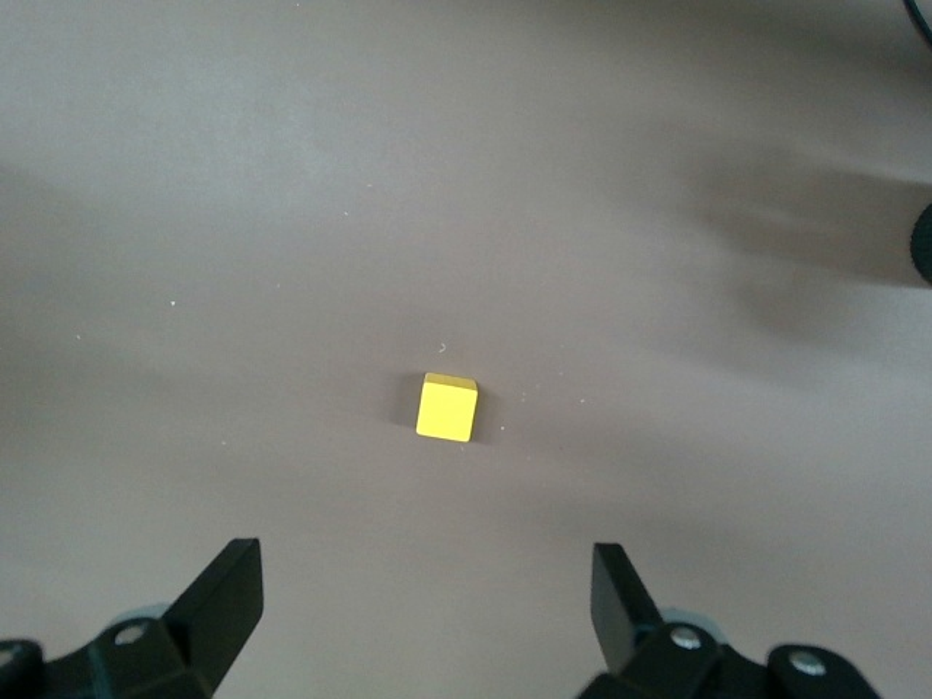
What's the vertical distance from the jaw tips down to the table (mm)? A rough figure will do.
~395 mm

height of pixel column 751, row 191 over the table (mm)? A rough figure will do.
~0 mm

